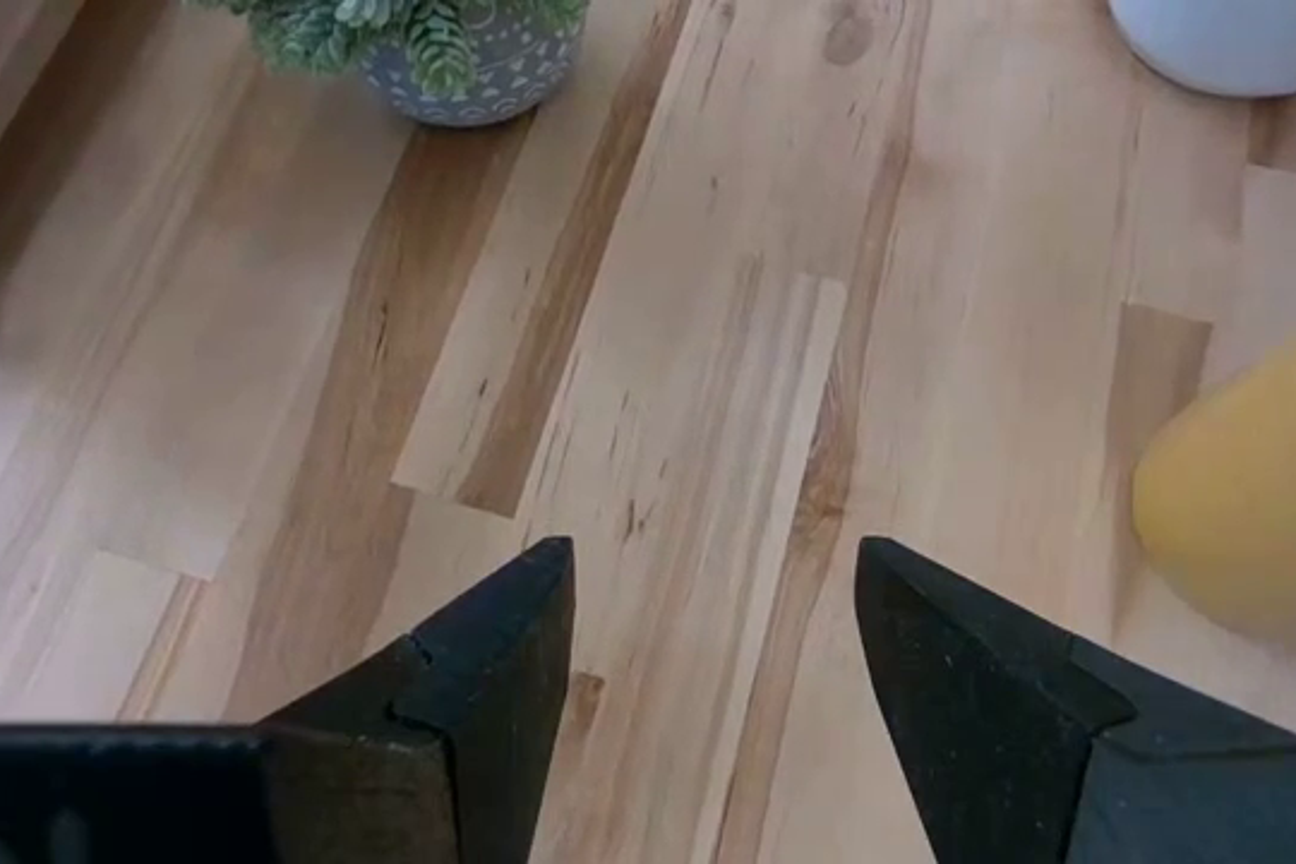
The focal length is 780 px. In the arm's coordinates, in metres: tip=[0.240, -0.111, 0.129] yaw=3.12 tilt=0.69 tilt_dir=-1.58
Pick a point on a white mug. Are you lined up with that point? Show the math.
White mug: at (1234, 46)
Where the gripper would land if it went straight down: (694, 649)
Offset right in the image ≈ 0.195 m
Offset up in the image ≈ 0.203 m
Image right, in the arm's axes = (cos(yaw), sin(yaw)) = (cos(3.12), sin(3.12)) = (-1.000, 0.022)
Image up, in the arm's axes = (-sin(yaw), cos(yaw)) = (-0.022, -1.000)
Move = offset right × image right + offset up × image up = 0.195 × (-1.000, 0.022) + 0.203 × (-0.022, -1.000) = (-0.199, -0.199) m
Goal = tip + move = (0.240, -0.111) + (-0.199, -0.199) = (0.041, -0.310) m
Distance to move = √((-0.199)² + (-0.199)²) = 0.281 m
Lined up (within 0.02 m)? 0.281 ≥ 0.02, so no
